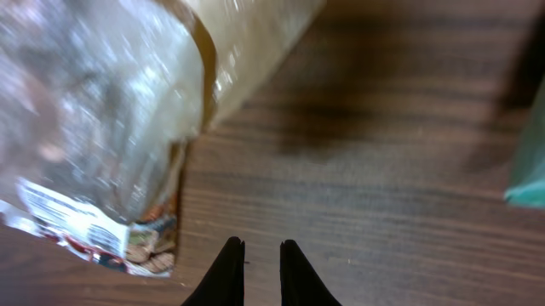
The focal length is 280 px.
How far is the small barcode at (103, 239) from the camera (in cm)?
12.4
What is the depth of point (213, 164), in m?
0.13
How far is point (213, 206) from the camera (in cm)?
14.2
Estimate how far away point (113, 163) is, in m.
0.11
